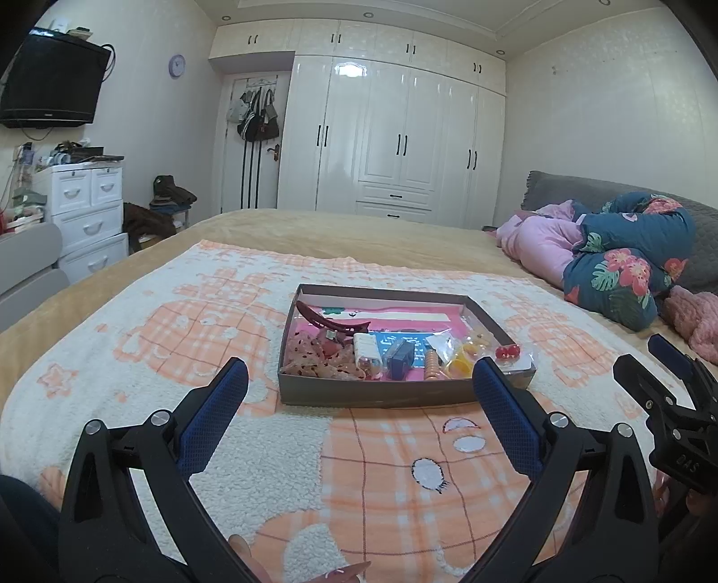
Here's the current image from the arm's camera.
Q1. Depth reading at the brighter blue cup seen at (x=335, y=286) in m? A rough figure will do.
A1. Not found

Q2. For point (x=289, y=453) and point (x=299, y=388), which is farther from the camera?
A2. Point (x=299, y=388)

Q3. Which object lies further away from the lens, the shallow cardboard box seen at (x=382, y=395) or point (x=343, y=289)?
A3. Point (x=343, y=289)

